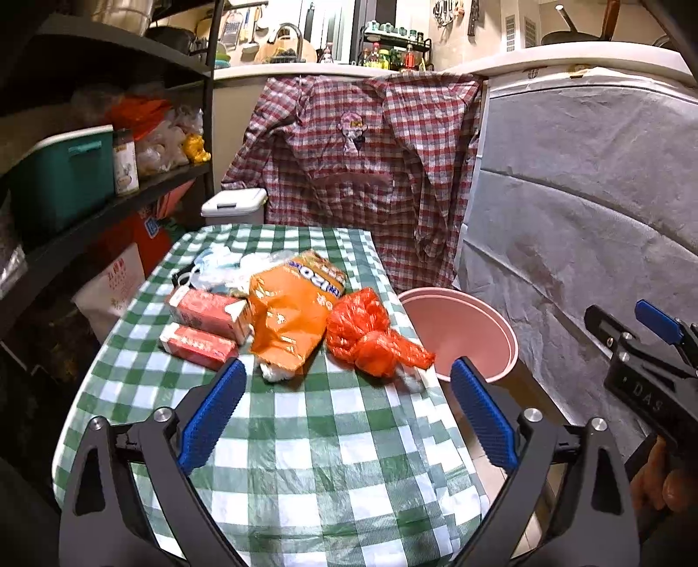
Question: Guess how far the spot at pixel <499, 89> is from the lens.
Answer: 44cm

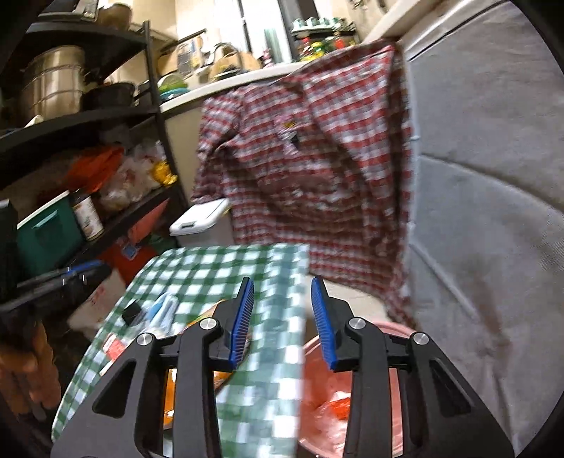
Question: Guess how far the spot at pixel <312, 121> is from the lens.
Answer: 57cm

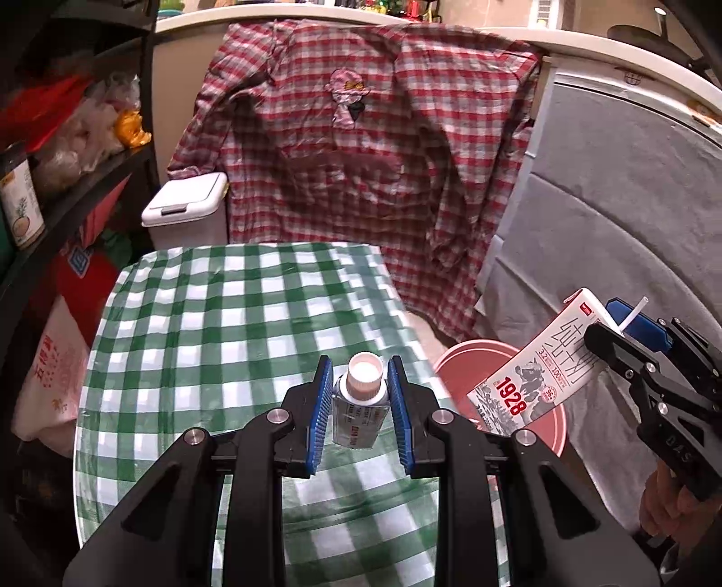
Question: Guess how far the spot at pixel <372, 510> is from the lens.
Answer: 20cm

